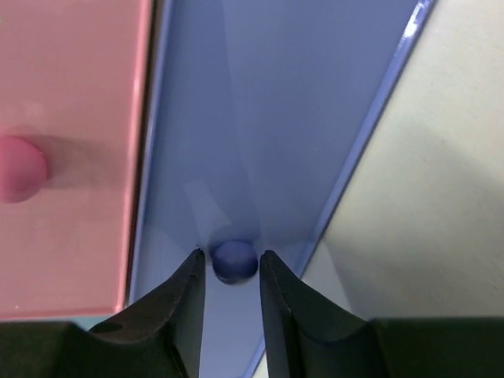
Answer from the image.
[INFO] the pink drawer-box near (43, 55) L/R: left
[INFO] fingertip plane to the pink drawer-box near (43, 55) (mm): 9
